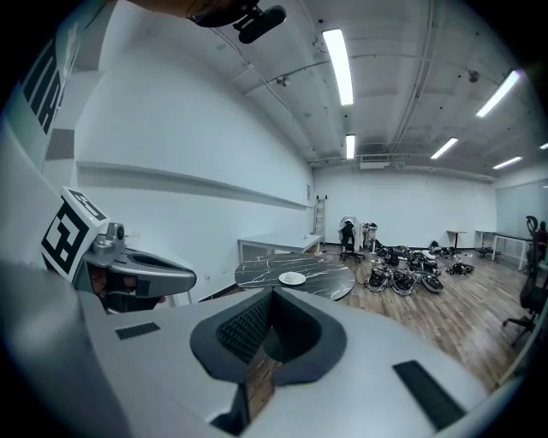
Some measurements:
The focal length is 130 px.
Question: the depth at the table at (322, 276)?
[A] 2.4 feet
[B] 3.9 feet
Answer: [A] 2.4 feet

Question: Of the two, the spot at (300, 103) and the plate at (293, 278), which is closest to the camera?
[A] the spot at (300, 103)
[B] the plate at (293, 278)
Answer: [B] the plate at (293, 278)

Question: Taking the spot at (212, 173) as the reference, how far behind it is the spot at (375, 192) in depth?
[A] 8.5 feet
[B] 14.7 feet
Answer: [A] 8.5 feet

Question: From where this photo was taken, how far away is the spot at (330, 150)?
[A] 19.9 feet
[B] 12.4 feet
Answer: [B] 12.4 feet

